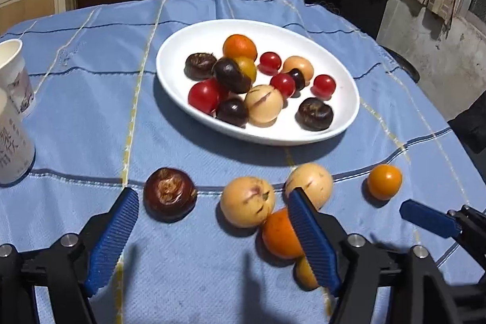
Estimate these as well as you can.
A grasp on the dark fruit located at (170, 193) requires a jaw opening of about 4 centimetres.
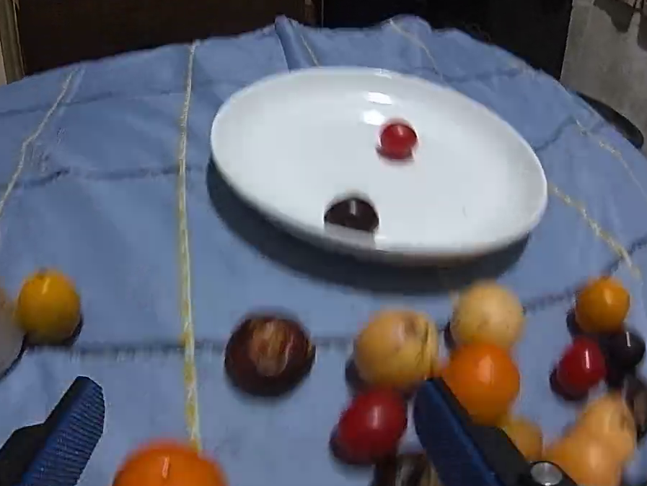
A grasp on the dark round fruit located at (270, 352) requires a jaw opening of about 4 centimetres.
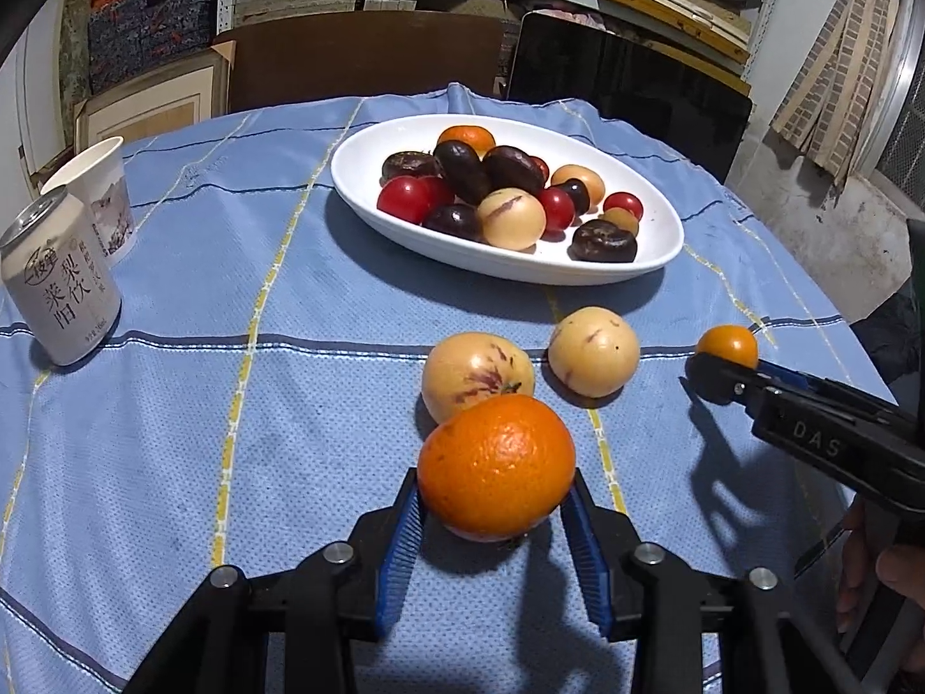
A grasp on the small orange located at (496, 467) requires a jaw opening of about 4 centimetres.
